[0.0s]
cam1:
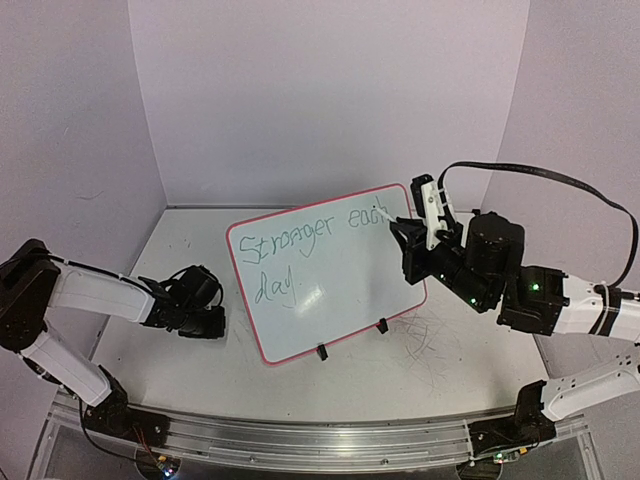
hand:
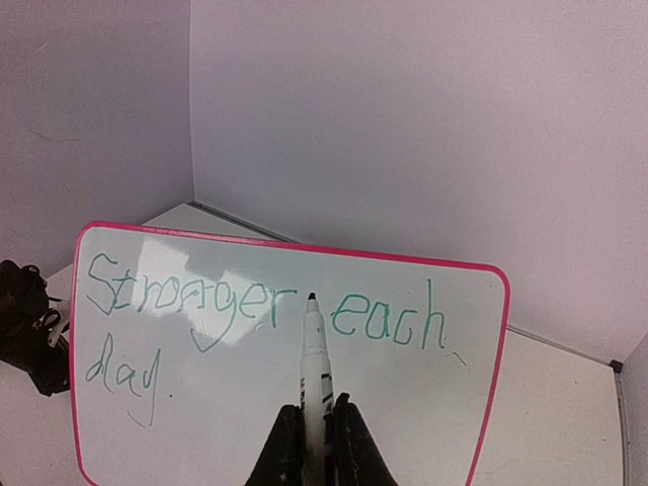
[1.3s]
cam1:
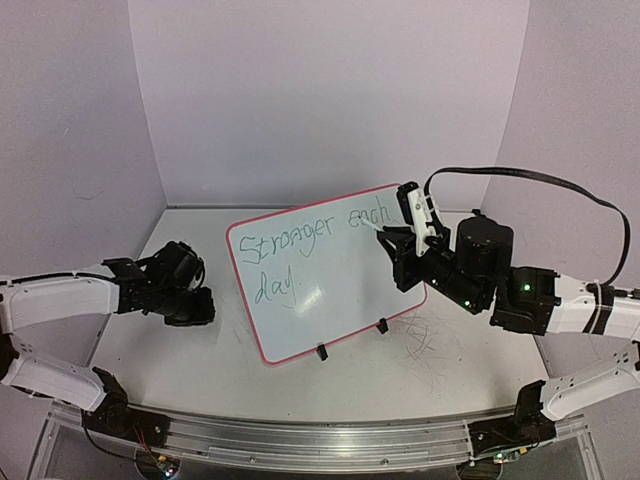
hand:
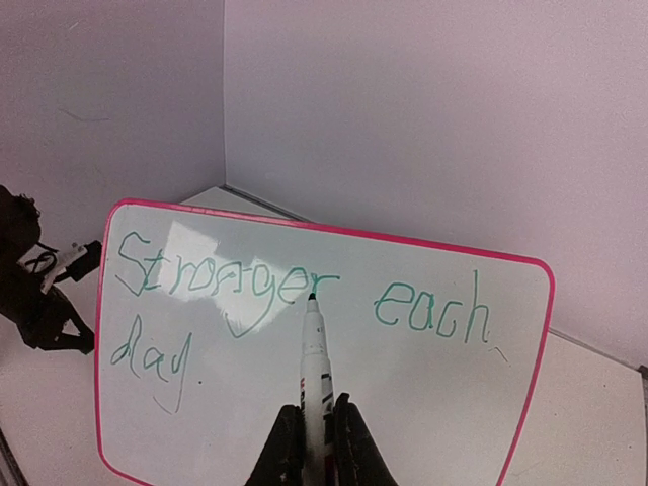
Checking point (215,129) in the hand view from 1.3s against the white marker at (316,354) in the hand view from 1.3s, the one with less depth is the white marker at (316,354) in the hand view from 1.3s.
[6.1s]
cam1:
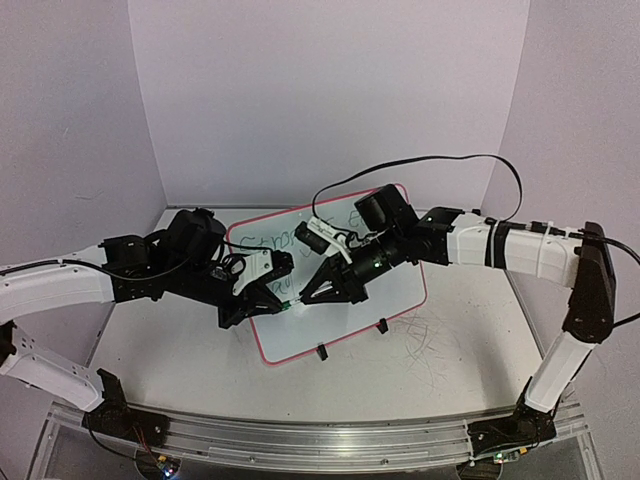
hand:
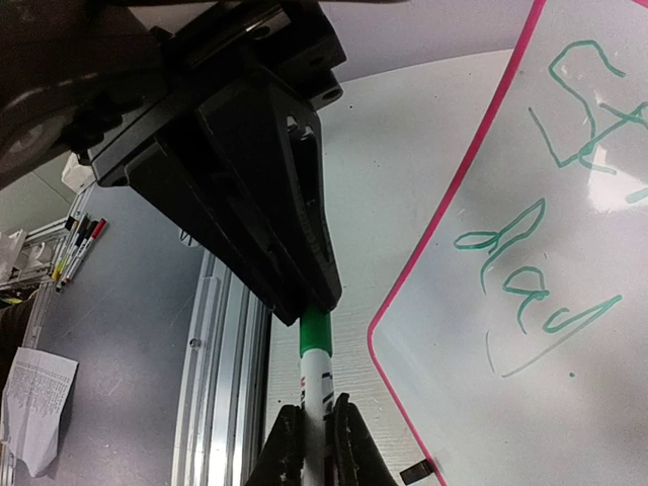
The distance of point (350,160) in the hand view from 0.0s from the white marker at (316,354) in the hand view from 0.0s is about 58.8 cm.
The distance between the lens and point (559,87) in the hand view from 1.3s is 39.8 cm.
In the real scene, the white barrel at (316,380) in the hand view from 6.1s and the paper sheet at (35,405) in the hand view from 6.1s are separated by 62.6 cm, point to point.
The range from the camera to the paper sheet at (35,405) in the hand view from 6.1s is 41.8 cm.
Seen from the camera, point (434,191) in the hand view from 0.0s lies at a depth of 59.4 cm.
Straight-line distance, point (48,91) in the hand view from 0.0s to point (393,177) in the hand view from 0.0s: 68.2 cm.
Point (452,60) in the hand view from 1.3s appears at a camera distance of 48.1 cm.
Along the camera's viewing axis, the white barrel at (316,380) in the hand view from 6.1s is 9.4 cm out.
